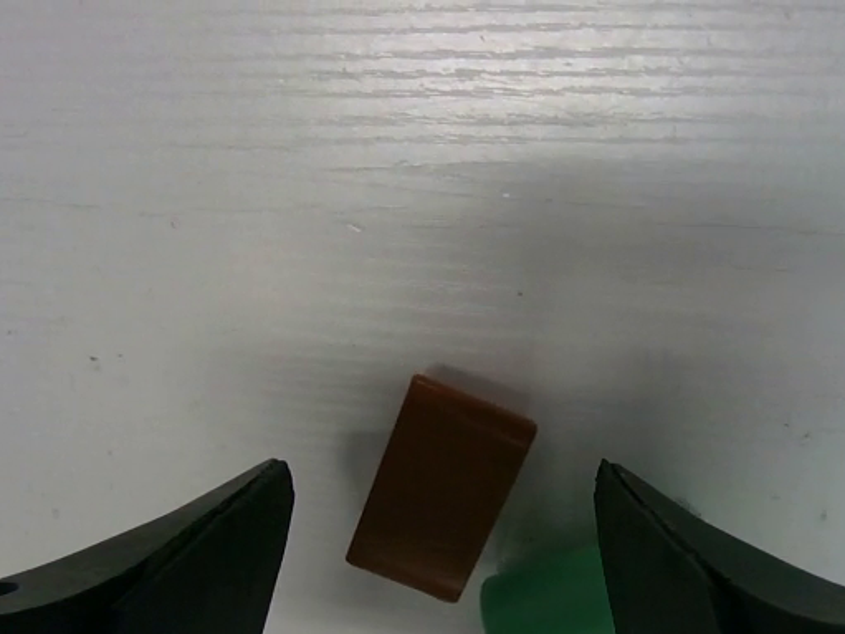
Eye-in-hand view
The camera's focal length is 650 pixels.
> From the camera, how far is the brown block at <440, 485>?
About 151 millimetres from the camera.
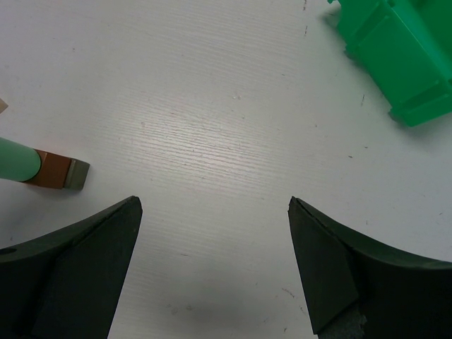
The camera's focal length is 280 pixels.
> From the camera, how far is the grey-brown block at <78, 174>?
About 268 millimetres from the camera.
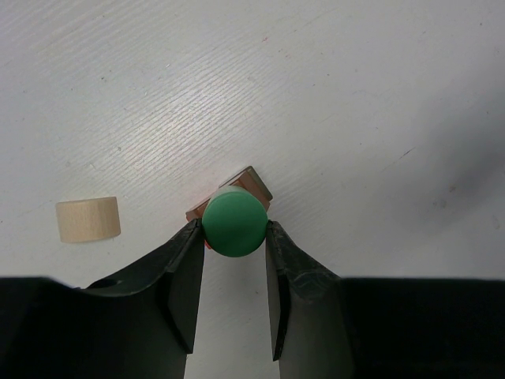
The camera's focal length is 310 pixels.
> From the camera, how far is the brown block at <251, 183>?
About 213 millimetres from the camera.
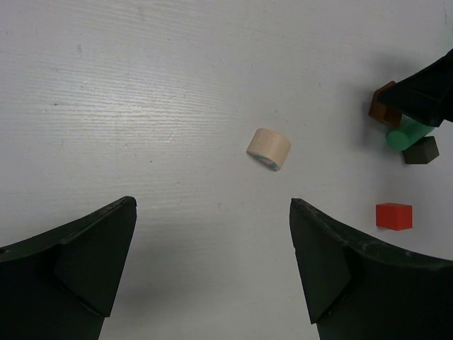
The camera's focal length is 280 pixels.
> From the camera, how far is the red block at <393, 216>?
About 347 millimetres from the camera.
